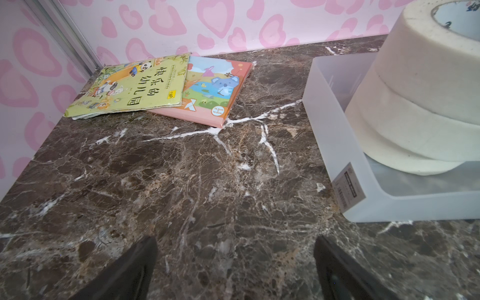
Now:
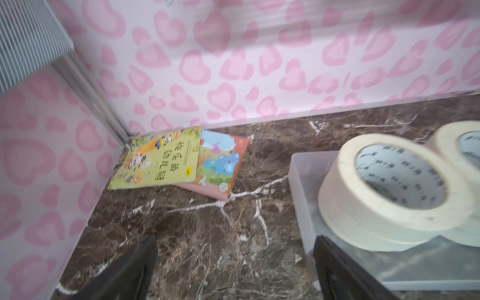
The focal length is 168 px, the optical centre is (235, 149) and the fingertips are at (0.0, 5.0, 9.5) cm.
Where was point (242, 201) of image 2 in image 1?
[243, 127]
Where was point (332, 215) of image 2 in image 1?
[375, 122]
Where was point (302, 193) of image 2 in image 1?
[333, 98]
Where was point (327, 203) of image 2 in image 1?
[369, 106]
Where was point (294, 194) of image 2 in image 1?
[314, 112]
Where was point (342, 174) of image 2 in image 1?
[416, 29]
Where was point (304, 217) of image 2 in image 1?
[338, 129]
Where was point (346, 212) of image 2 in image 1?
[409, 100]
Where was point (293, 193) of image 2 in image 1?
[311, 114]
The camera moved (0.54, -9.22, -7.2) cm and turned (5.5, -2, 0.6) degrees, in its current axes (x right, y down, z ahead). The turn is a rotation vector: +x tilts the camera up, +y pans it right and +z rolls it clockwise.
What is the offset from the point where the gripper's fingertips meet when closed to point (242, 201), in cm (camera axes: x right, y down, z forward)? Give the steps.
Match in image 1: (243, 127)
Lens distortion: small, but non-square pixels can throw off triangulation
Estimated depth ≈ 29.9 cm
Right of the camera ≈ 1.2 cm
Down from the camera ≈ 8.7 cm
Offset = (right, down, depth) − fingertips = (1.2, 8.7, 29.9) − (0.0, 5.0, 9.5) = (1.2, 3.7, 20.4) cm
Would the fingertips close on that exact spot? no
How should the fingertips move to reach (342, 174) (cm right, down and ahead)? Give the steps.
Match in image 1: (416, 29)
Lens distortion: small
Corrected for the turn = (416, 29) rotated by (-5.5, 2, -0.6) degrees = (416, 46)
Disparity in y = 46 − 174 = -128 px
Pixels from centre = 46 − 149 = -103 px
Depth = (focal length × move down − pixels from centre × move ahead) / disparity = (168 × (-9.22) − (-103) × (-7.2)) / (-128) = (-1548.96 − 741.6) / (-128) = -2290.56 / (-128) = 17.9 cm
Right of the camera = (x − centre x) × depth / focal length = (342 − 235) × 17.9 / 168 = 11.4 cm
Down from the camera = (y − centre y) × depth / focal length = (174 − 149) × 17.9 / 168 = 2.7 cm
Offset = (right, down, depth) − fingertips = (11.4, 2.7, 17.9) − (0.0, 5.0, 9.5) = (11.4, -2.3, 8.4) cm
Would the fingertips close on that exact spot? no
